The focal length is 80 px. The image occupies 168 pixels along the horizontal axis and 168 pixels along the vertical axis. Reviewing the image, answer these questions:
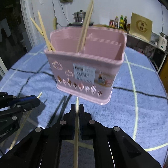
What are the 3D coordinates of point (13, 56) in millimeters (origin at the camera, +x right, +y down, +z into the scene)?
(-2844, -1201, 2113)

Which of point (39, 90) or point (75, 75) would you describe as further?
point (39, 90)

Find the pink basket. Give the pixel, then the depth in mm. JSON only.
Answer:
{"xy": [85, 67], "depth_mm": 123}

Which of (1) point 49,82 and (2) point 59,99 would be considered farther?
(1) point 49,82

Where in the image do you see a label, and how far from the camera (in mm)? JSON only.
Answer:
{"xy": [84, 75], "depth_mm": 137}

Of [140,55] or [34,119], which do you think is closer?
[34,119]

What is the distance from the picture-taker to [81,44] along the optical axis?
0.463 ft

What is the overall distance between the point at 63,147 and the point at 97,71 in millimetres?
151

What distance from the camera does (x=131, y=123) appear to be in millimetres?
137

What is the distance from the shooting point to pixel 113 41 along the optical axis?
0.150 metres

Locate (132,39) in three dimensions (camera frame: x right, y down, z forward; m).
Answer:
(0.828, -0.748, 0.995)

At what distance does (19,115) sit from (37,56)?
0.366 metres

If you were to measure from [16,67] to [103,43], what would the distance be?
0.435 metres

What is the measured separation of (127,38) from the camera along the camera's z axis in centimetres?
99.7

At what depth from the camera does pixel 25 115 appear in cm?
14.8

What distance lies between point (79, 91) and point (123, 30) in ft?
3.771

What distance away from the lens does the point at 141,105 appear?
0.533 ft

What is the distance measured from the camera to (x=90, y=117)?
8.9 centimetres

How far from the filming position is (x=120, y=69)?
258 mm
